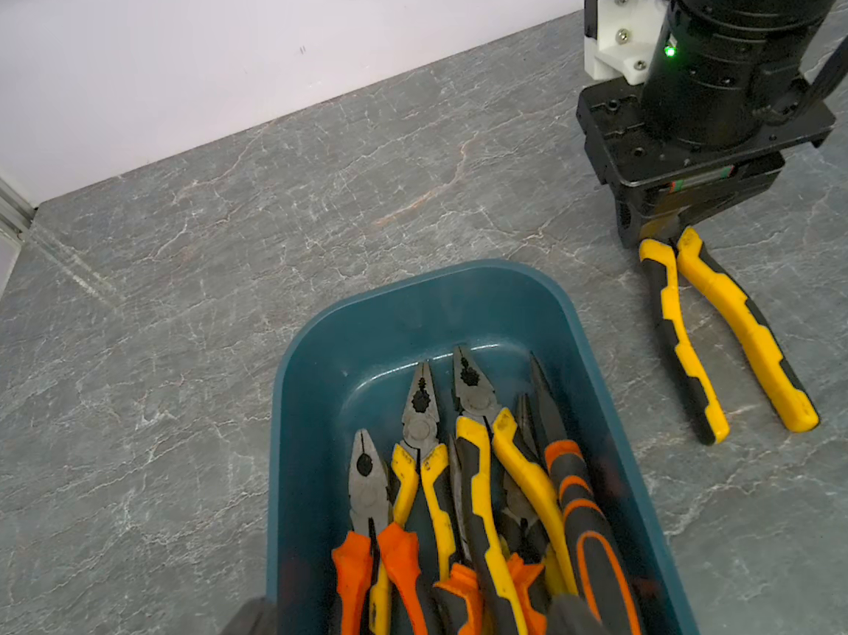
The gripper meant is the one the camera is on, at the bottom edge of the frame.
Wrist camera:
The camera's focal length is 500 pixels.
tool tip to the yellow-and-black pliers seen at 750,327: 26.6 centimetres
forward gripper travel left to the dark teal storage box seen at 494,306: 22.0 centimetres
the dark teal storage box horizontal offset from tool tip: 5.8 centimetres to the right
